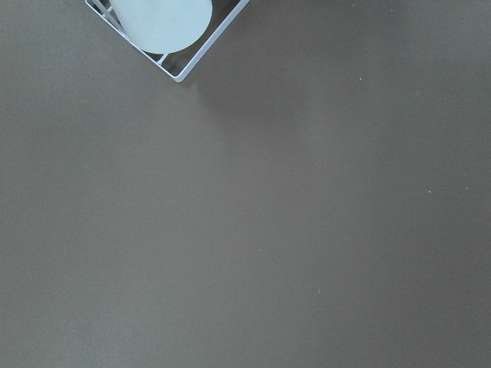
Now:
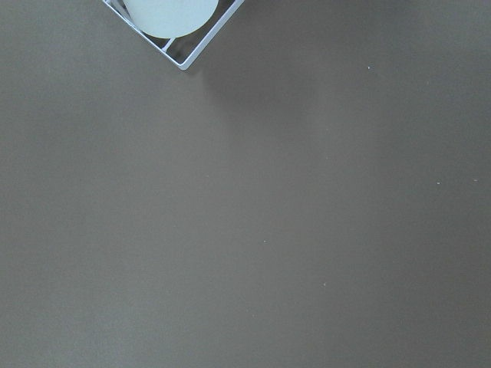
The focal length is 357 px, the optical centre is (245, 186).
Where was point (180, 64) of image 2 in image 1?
[175, 76]
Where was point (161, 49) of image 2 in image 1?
[156, 62]
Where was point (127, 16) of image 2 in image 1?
[123, 30]
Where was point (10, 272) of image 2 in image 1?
[9, 281]
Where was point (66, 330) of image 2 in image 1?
[64, 338]
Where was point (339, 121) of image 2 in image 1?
[331, 131]
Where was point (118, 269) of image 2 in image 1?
[115, 277]
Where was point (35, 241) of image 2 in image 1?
[34, 250]
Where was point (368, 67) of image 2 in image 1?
[359, 78]
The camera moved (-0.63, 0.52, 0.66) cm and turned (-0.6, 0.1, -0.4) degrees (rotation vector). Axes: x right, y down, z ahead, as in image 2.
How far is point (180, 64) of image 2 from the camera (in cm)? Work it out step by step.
In image 1: (175, 76)
Lens distortion: small
Without the rotation = (175, 76) rotated by (0.6, -0.1, 0.4) degrees = (175, 71)
Parallax in y = 71 − 64 = 7 px, too small to triangulate
Depth ≈ 36.1 cm
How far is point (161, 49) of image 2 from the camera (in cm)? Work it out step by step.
In image 1: (156, 62)
Lens distortion: small
Without the rotation = (156, 62) rotated by (0.6, -0.1, 0.4) degrees = (156, 57)
Parallax in y = 57 − 49 = 8 px, too small to triangulate
Depth ≈ 35.8 cm
